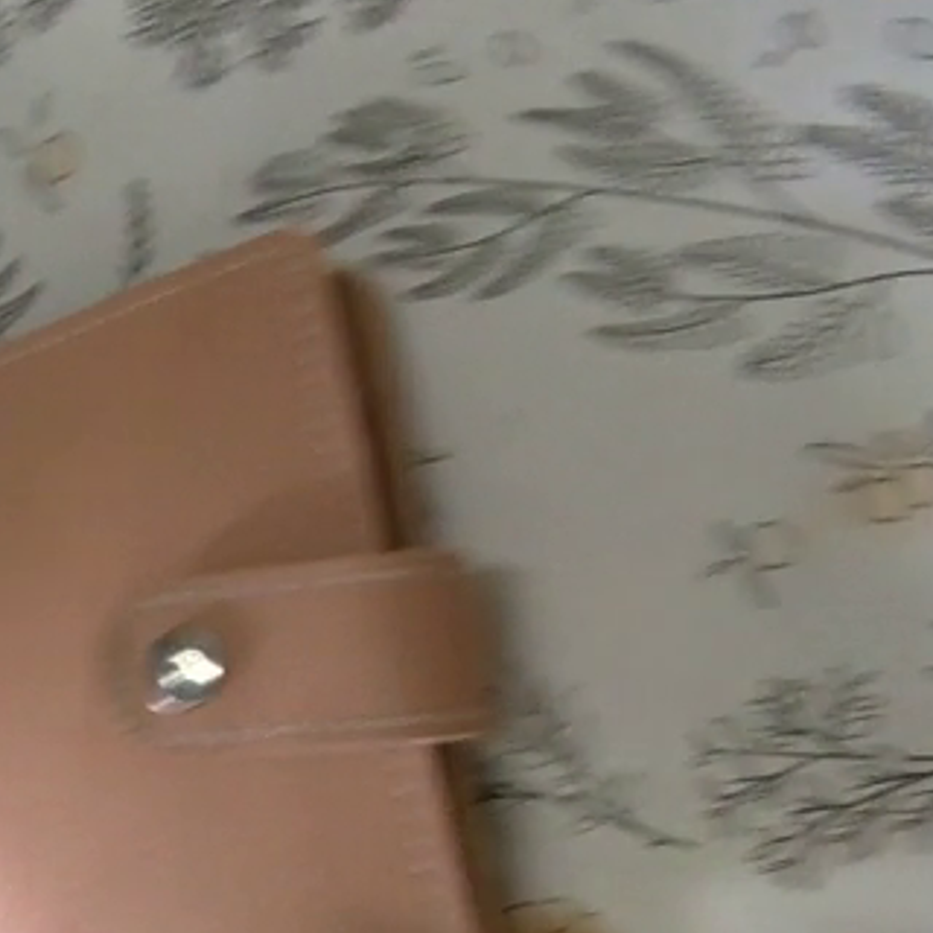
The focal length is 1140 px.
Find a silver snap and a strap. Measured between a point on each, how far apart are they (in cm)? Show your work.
Silver snap: pixel (182, 660), depth ~ 13.4 cm
Strap: pixel (357, 648), depth ~ 12.8 cm
Offset in the image plane ~ 2.1 cm
Depth offset = 13.4 - 12.8 = 0.6 cm
Total distance = sqrt(offset in the image plane**2 + depth offset**2) = sqrt(2.1**2 + 0.6**2) = 2.2 cm
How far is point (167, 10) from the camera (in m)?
0.165
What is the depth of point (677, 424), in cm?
13.5
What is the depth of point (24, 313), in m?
0.174
